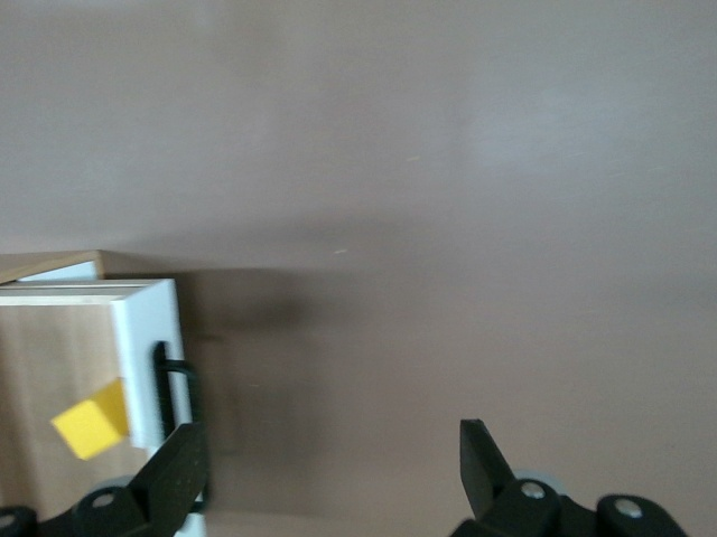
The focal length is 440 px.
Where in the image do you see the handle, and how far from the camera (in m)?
[164,385], 0.424 m

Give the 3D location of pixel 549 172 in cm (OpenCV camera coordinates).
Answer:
(20.2, -10.5, 46.3)

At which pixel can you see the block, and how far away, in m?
(92,424), 0.426 m

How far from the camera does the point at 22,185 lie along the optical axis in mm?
557

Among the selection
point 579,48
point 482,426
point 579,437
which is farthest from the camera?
point 579,437

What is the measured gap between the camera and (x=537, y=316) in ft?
1.628

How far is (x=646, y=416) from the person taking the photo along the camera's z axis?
500mm

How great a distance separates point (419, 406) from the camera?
540 mm

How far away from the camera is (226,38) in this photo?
48.6 centimetres

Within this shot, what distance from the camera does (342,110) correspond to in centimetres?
48.3

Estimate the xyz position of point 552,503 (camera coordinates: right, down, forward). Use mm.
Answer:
(44, 54, 100)

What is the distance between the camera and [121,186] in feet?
1.763

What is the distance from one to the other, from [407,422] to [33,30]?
25.97 inches

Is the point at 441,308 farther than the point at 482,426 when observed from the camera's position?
Yes

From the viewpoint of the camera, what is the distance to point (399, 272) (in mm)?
510

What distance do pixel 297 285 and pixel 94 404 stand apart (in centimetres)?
24.2

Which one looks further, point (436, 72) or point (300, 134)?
point (300, 134)

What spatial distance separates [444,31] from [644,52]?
20.0 cm

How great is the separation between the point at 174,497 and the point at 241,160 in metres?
0.442
